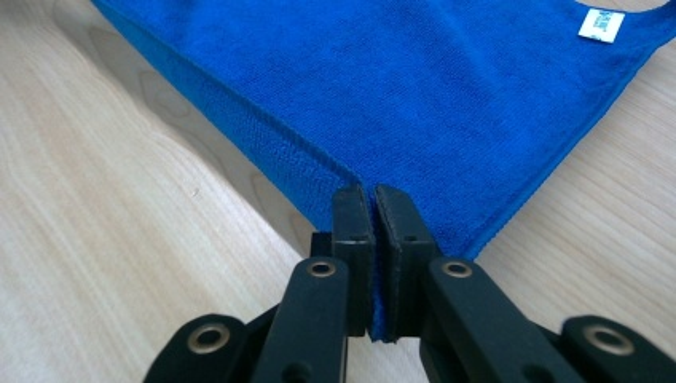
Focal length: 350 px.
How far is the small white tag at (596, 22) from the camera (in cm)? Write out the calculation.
Real size ~ 2.0 cm
Opposite edges: (585, 20), (617, 28)
Size in pixels = sqrt((617 - 585)**2 + (28 - 20)**2) = 33 px
Distance = focal length * real size / size in pixels = 350 * 2.0 / 33 = 21.2 cm
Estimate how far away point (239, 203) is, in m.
0.156
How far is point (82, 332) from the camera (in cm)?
12.6
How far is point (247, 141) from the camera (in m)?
0.160
